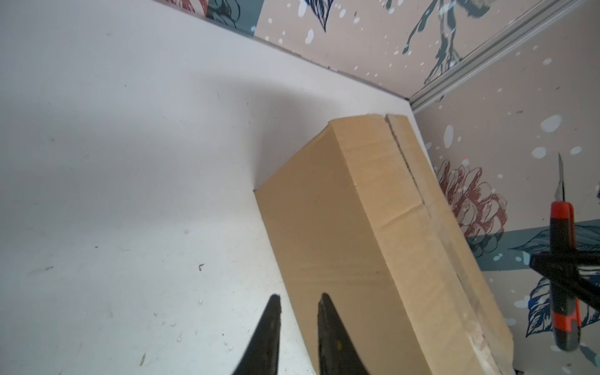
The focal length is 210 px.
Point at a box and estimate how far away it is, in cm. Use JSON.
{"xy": [365, 236], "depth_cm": 15.7}
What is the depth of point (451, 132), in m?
0.638
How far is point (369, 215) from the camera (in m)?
0.154
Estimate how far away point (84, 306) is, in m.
0.176
